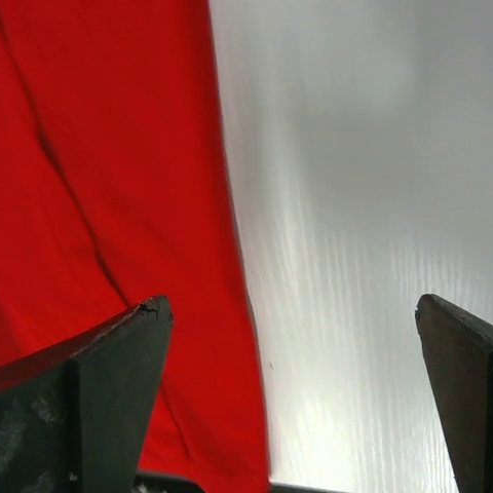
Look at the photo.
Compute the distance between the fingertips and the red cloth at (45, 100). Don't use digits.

Eighteen centimetres

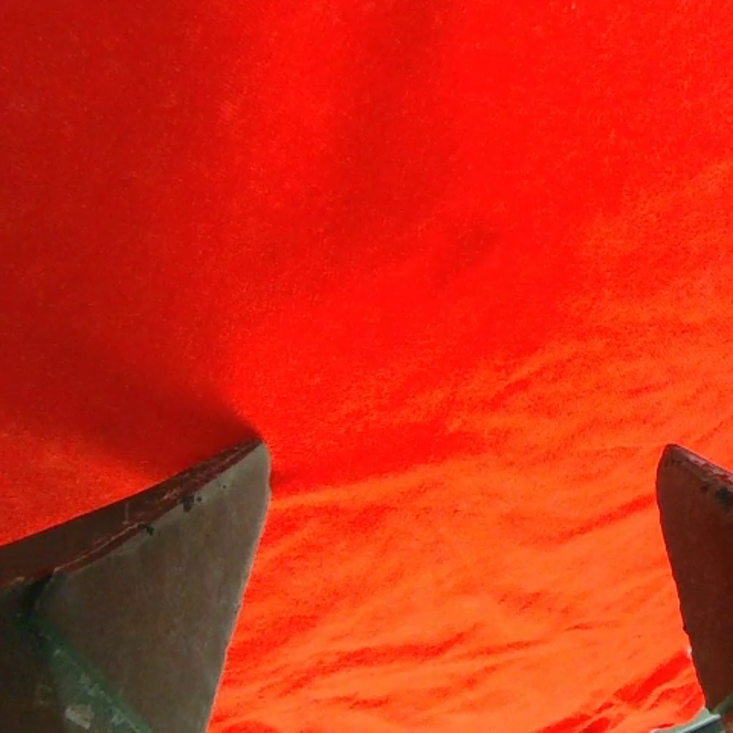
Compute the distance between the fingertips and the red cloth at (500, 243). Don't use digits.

Five centimetres

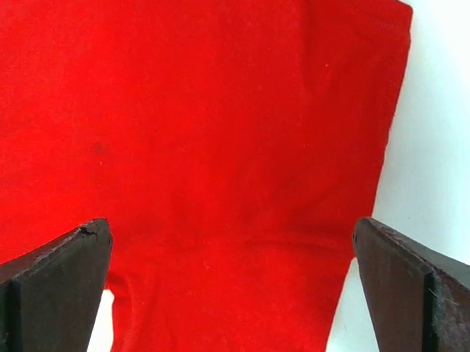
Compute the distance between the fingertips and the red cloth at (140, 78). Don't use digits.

Twenty-five centimetres

